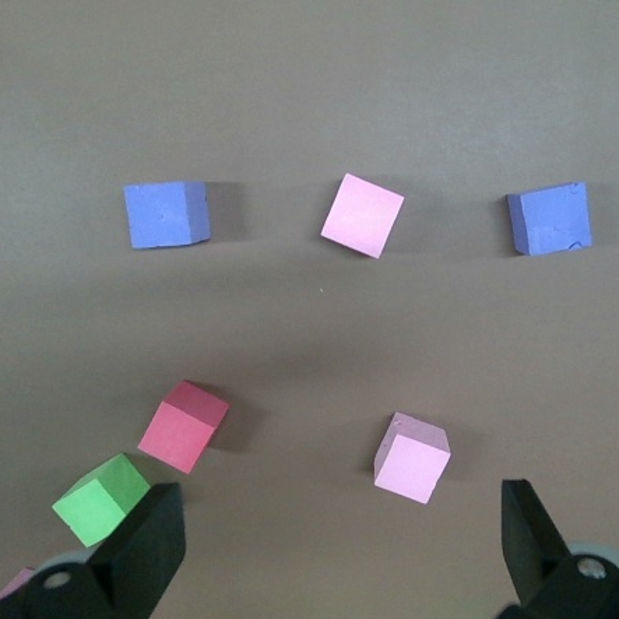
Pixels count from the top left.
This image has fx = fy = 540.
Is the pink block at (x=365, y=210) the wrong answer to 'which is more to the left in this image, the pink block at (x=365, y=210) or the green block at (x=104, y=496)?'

yes

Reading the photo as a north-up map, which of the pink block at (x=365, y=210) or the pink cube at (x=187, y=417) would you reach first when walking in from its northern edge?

the pink block

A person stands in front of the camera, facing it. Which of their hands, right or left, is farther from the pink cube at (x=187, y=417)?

left

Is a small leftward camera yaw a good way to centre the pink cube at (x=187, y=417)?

yes

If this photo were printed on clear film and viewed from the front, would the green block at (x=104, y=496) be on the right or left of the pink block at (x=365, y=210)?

left

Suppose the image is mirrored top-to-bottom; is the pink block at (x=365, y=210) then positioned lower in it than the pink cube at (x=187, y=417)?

yes

